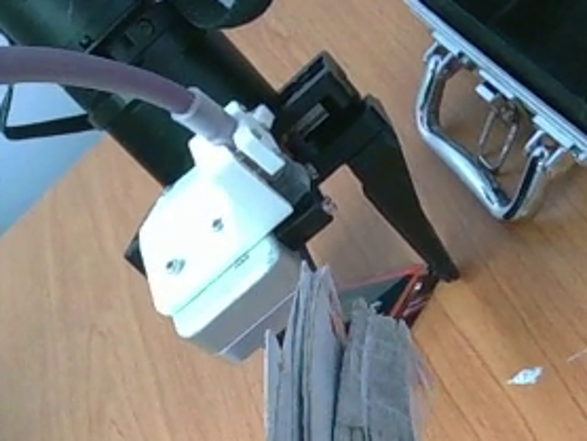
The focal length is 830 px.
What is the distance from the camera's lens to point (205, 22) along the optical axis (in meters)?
0.282

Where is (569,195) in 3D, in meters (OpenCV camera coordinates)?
(0.112, -0.010, 0.329)

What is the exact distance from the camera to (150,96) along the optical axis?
195 millimetres

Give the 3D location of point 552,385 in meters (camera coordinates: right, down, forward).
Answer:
(0.092, 0.059, 0.285)

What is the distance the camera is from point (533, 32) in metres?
0.384

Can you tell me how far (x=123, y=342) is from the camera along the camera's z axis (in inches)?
19.15

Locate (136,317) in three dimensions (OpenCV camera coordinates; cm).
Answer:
(-9.1, 5.7, 49.1)

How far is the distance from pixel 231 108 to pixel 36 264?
41.4 cm

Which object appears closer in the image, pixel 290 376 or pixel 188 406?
pixel 290 376

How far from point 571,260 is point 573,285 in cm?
1.2

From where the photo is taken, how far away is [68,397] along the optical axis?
1.617ft

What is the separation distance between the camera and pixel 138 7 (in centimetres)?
28.4

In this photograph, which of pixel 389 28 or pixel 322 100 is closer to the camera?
pixel 322 100

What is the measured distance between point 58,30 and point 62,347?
29.1 centimetres

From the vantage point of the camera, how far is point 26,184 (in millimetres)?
746

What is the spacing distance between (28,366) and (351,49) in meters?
0.287

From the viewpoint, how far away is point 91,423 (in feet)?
1.518

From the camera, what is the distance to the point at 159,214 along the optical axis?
274 mm

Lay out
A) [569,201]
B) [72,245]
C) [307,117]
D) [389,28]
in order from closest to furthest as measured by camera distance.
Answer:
1. [307,117]
2. [569,201]
3. [389,28]
4. [72,245]

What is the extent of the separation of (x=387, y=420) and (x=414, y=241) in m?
0.228

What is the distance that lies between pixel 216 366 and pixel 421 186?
0.446ft

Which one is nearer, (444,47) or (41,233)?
(444,47)

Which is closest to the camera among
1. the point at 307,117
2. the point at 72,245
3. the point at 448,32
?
the point at 307,117
